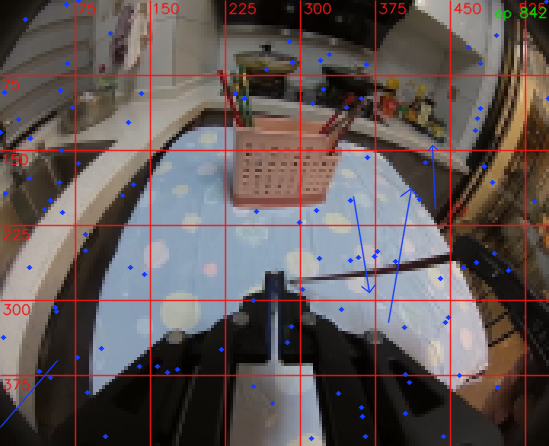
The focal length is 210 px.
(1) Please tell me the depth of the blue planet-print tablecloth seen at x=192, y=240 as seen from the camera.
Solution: 30.2 cm
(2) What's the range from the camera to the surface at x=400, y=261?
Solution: 33.3 cm
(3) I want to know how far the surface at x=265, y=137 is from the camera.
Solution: 27.9 cm
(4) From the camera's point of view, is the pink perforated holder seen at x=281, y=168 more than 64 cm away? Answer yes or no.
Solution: no
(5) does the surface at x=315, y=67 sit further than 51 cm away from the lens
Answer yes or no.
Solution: yes
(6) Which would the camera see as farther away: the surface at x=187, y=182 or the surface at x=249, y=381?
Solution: the surface at x=187, y=182
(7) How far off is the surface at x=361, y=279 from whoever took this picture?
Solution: 30.0 cm
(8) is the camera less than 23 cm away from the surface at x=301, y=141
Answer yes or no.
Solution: no
